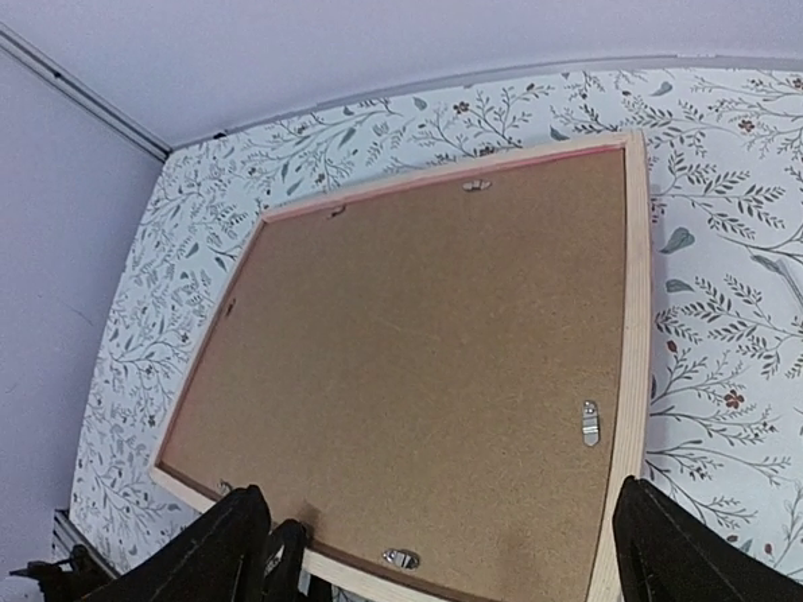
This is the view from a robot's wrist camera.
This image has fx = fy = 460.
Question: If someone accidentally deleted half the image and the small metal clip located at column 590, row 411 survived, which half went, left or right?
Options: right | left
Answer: left

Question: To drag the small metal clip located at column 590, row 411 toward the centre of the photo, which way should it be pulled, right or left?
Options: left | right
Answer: left

